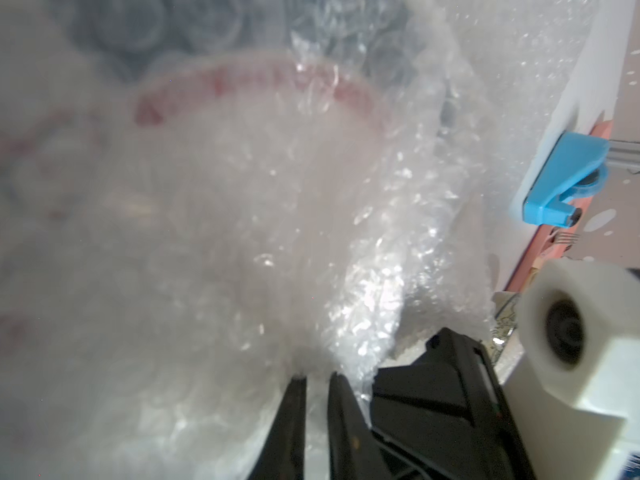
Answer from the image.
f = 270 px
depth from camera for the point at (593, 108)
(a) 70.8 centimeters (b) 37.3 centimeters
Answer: b
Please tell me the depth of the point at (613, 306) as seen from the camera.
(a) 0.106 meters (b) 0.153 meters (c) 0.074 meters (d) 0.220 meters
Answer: c
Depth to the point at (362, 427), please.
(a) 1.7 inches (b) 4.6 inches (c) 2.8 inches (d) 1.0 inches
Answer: c
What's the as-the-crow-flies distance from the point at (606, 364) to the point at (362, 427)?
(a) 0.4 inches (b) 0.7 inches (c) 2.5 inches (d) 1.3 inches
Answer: c
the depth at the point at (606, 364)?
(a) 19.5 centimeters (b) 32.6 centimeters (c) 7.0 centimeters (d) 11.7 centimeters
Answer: c
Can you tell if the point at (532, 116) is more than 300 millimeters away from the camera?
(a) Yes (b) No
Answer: b
